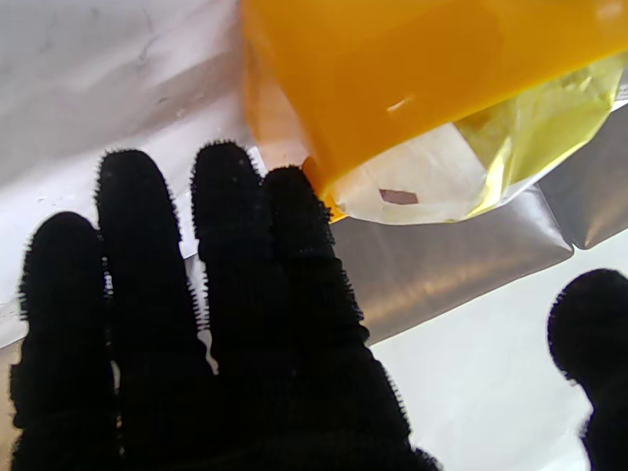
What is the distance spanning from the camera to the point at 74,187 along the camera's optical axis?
0.519 feet

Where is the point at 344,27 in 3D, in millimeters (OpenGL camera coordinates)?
(7, 48, -93)

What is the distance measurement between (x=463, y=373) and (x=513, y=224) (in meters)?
0.178

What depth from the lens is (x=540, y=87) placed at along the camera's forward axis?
0.101 m

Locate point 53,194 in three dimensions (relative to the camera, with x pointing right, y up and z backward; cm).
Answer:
(-11.0, 1.8, -15.5)

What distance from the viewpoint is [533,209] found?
1.604 feet

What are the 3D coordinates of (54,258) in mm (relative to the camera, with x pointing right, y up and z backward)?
(-60, -5, -84)

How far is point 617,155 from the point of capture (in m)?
0.509

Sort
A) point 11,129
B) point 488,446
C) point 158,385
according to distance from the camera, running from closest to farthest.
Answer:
point 158,385 < point 11,129 < point 488,446

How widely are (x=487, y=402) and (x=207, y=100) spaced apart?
442 mm

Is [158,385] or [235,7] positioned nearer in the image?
[158,385]

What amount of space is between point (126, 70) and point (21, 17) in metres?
0.033

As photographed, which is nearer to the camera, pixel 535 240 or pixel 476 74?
pixel 476 74

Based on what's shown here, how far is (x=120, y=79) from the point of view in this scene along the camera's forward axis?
113 mm

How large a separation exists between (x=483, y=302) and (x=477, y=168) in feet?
1.322

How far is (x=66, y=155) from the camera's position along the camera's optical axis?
0.440 feet

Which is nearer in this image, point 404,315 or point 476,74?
point 476,74

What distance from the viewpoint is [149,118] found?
5.53 inches

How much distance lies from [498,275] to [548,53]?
0.417m

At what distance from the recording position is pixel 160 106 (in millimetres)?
137

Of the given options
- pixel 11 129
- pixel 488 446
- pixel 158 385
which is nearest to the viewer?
pixel 158 385

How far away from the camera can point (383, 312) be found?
451mm

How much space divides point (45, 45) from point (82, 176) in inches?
3.00
